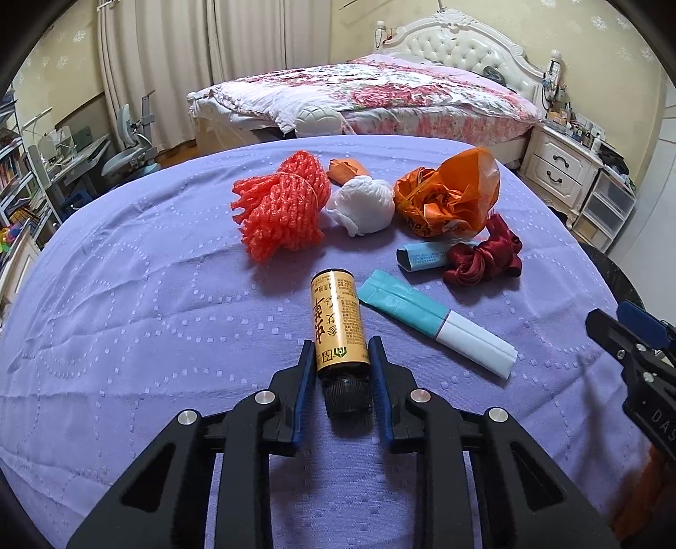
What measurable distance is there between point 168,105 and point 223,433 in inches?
111.41

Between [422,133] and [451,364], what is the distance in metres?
0.73

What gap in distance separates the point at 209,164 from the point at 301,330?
0.27m

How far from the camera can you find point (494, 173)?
13.0cm

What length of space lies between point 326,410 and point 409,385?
3.8cm

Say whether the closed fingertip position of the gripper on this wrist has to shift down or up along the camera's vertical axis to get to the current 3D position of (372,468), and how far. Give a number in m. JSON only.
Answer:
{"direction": "down", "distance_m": 0.045}

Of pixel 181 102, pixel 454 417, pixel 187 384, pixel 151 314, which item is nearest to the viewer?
pixel 454 417

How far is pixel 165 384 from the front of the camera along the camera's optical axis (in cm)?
11.0

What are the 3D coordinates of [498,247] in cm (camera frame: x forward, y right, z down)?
(14.0, 9.8, -2.3)

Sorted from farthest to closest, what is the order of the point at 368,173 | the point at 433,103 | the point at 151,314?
the point at 433,103, the point at 368,173, the point at 151,314

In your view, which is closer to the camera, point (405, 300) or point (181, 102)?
point (405, 300)

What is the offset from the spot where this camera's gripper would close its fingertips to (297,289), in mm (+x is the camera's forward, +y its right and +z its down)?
(20, -26, -31)

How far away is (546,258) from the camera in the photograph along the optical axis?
0.17 m

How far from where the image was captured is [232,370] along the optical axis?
11.9 centimetres

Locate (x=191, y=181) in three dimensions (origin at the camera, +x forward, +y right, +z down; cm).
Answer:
(24.3, -17.1, -11.7)

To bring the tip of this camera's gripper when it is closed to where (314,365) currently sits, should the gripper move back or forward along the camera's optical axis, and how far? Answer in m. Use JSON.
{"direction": "back", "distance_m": 0.023}

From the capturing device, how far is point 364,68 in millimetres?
1314

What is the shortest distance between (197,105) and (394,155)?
1643 millimetres

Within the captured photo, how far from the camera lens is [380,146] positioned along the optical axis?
0.944 feet

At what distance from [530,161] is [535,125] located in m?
0.26

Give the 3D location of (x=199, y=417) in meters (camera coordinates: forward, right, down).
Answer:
(0.064, -0.044, 0.041)

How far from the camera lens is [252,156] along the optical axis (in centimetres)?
27.0

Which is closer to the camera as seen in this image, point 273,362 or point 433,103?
point 273,362

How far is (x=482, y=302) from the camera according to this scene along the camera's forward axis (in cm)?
14.3

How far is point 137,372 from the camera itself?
0.11 meters

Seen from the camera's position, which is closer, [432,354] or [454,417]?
[454,417]

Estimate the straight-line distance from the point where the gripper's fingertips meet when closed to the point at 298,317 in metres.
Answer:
0.03
